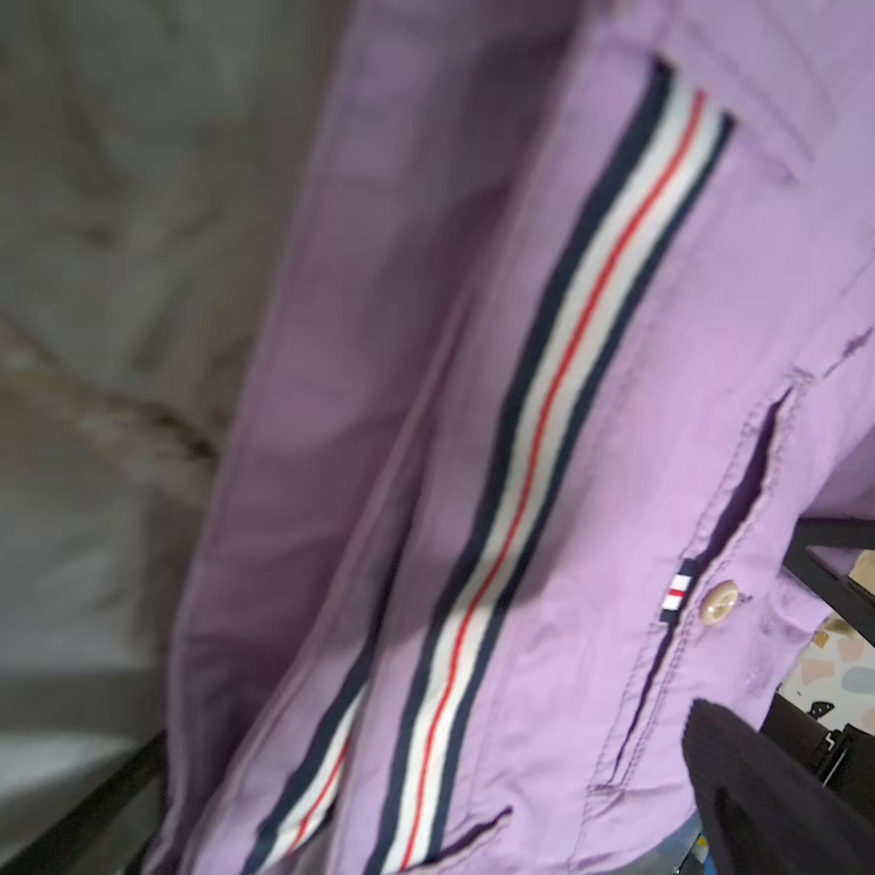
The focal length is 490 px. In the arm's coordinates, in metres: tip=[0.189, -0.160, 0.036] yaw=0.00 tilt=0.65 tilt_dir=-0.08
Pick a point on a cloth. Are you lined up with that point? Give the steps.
Cloth: pixel (796, 238)
Where the gripper would land, going straight down: (440, 707)
Error right in the image ≈ 0.078 m
Error up in the image ≈ 0.077 m
Image right, in the arm's axes = (cos(yaw), sin(yaw)) = (cos(0.00), sin(0.00)) = (1.000, 0.000)
Image up, in the arm's axes = (-sin(yaw), cos(yaw)) = (0.000, 1.000)
Move = error right × image right + error up × image up = 0.078 × (1.000, 0.000) + 0.077 × (0.000, 1.000) = (0.078, 0.077) m
New position = tip + move = (0.189, -0.160) + (0.078, 0.077) = (0.267, -0.083) m
Distance to move = √(0.078² + 0.077²) = 0.110 m
Lined up (within 0.02 m)? 0.110 ≥ 0.02, so no
